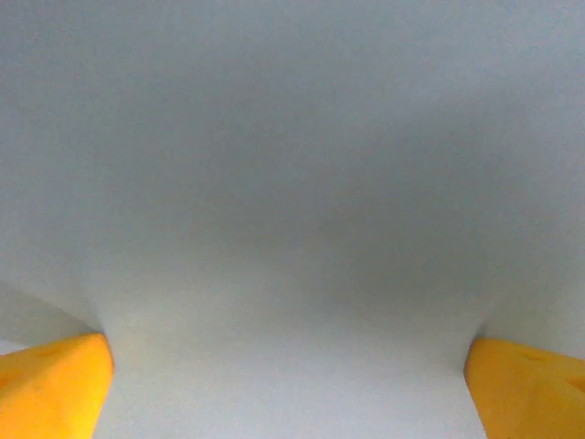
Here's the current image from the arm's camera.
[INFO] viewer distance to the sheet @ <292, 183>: 7.3 cm
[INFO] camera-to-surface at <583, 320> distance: 8.5 cm
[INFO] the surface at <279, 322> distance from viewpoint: 8.8 cm
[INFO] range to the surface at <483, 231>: 7.6 cm
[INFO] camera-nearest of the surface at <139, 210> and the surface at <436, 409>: the surface at <139, 210>
